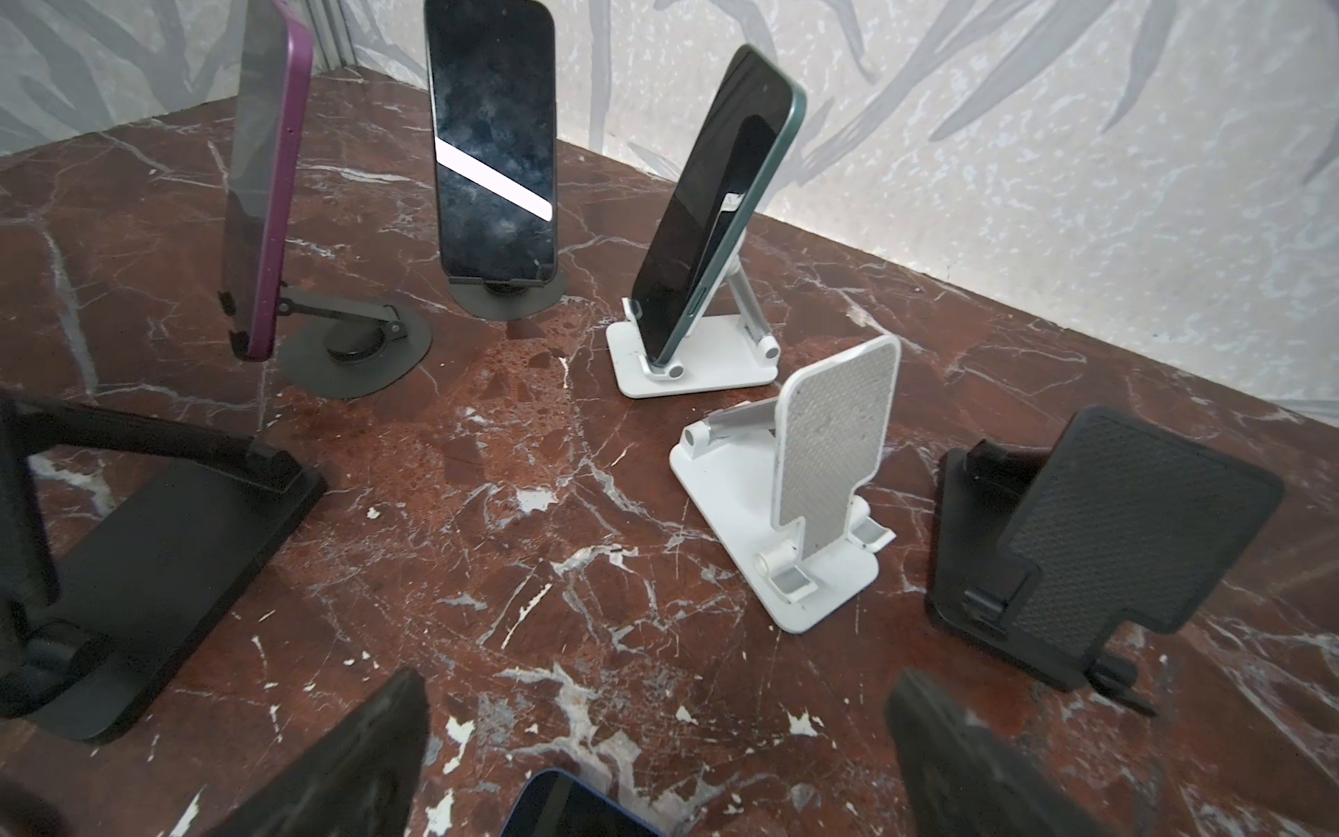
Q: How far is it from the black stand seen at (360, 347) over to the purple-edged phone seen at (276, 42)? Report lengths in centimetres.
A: 14.8 centimeters.
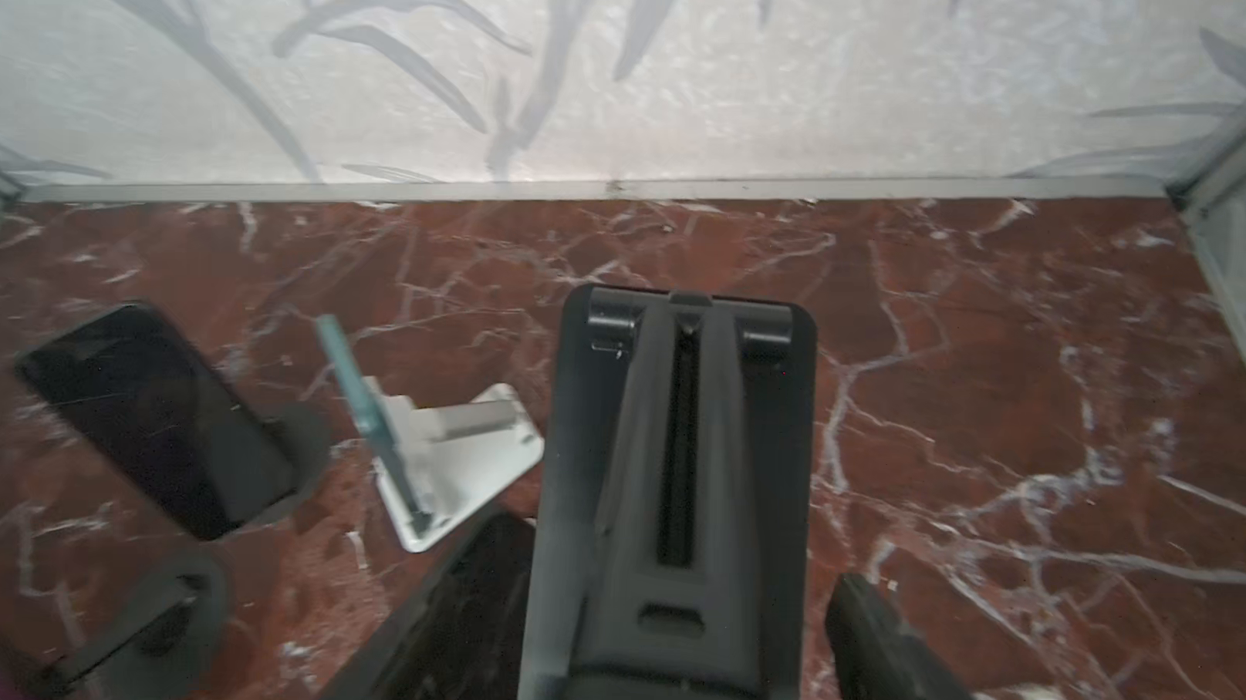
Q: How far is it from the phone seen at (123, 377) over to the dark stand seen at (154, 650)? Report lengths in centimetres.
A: 18.2 centimeters.
